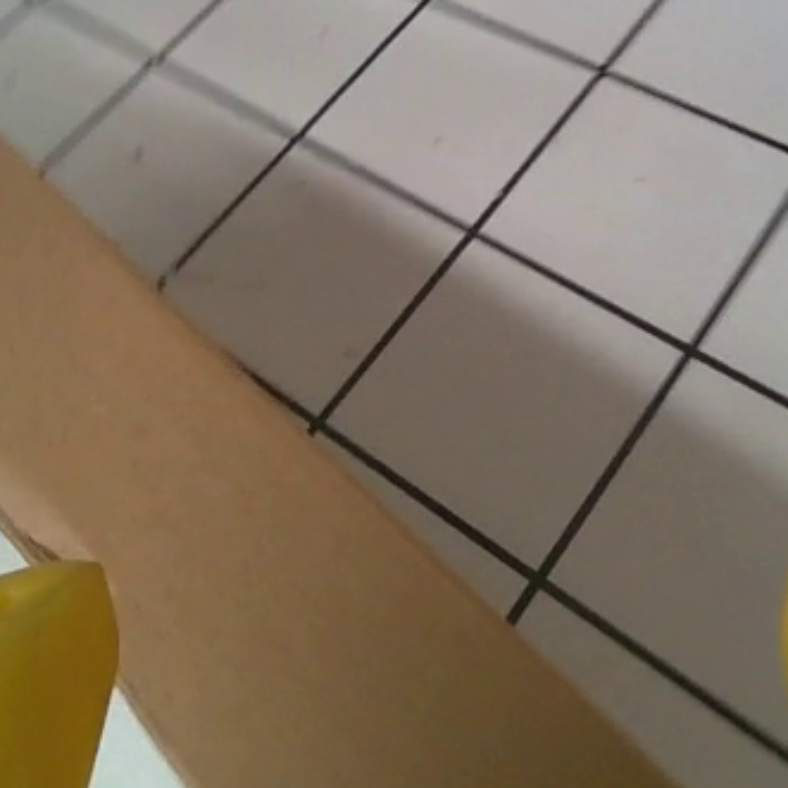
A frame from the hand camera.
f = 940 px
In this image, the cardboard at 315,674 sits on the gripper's left.
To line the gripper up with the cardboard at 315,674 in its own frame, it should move 2.0 cm left and 5.7 cm down.
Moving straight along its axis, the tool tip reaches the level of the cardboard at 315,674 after 3.8 cm.
